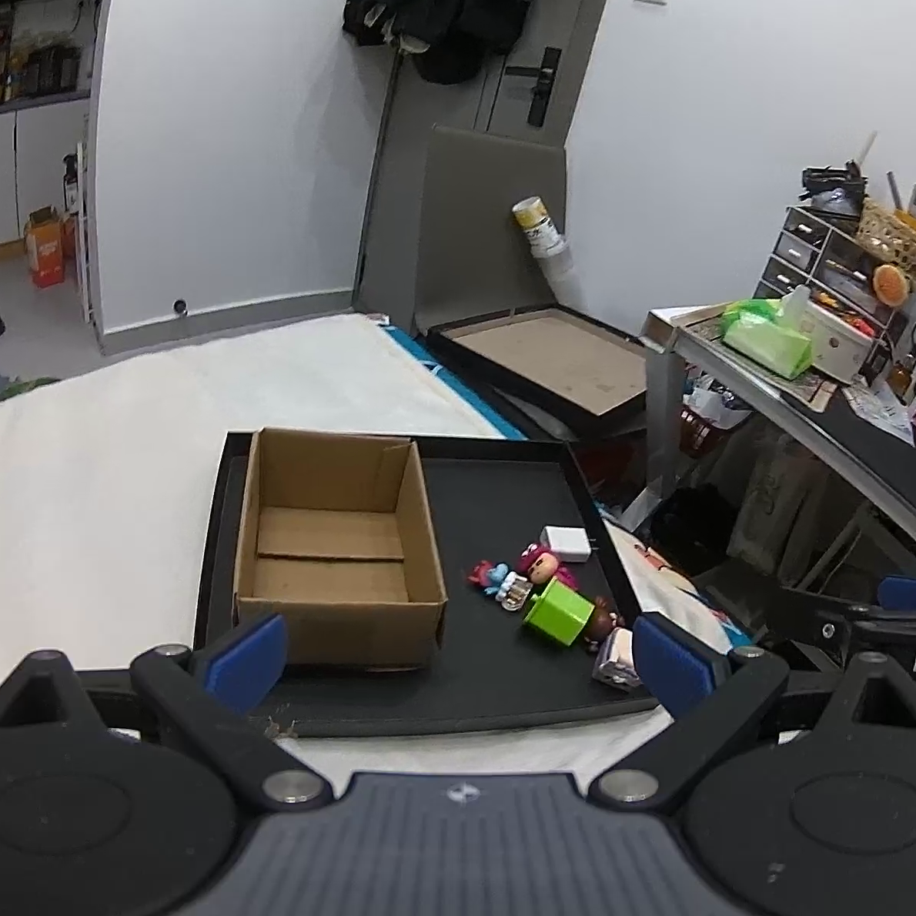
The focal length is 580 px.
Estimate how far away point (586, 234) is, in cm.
119.6
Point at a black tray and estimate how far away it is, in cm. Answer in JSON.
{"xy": [495, 675], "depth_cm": 49.5}
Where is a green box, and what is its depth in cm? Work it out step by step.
Location: (559, 613)
Opposite edges: (547, 634), (572, 589)
Span in the image = √((572 − 547)² + (634 − 589)²) = 51 px
True span ≈ 4.8 cm
Distance from the camera = focal length × true span ÷ span in the image = 580 × 4.8 ÷ 51 = 54.6 cm
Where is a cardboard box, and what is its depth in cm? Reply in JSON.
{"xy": [336, 546], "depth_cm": 55.0}
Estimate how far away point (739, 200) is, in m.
0.889
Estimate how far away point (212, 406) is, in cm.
70.6
